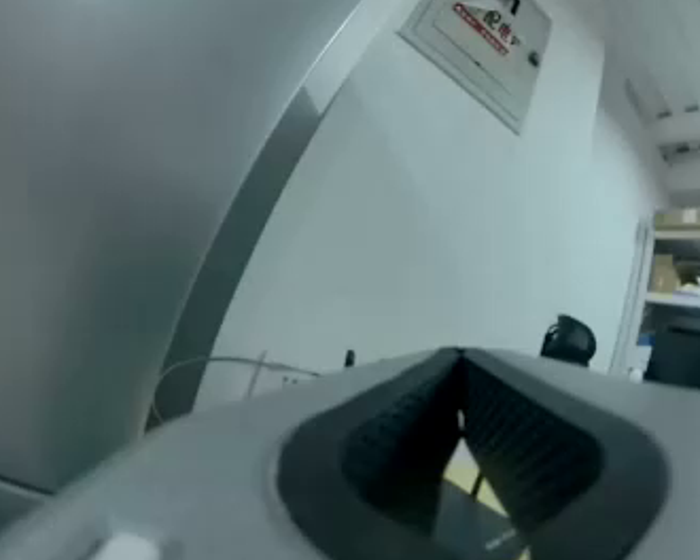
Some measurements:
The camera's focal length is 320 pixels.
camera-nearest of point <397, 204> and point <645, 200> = point <397, 204>
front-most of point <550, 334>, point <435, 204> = point <435, 204>
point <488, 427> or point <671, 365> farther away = point <671, 365>
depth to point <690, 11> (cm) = 59
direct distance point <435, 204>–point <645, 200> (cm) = 181
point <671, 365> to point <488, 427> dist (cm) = 167
